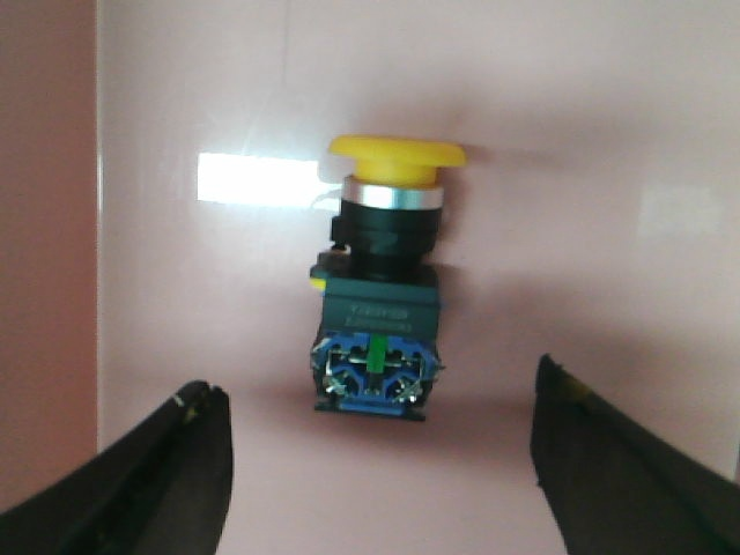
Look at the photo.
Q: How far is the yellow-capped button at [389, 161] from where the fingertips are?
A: Approximately 7cm
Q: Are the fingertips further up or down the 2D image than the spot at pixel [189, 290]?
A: Down
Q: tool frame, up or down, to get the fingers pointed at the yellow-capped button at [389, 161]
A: Up
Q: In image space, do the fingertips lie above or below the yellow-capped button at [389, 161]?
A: Below
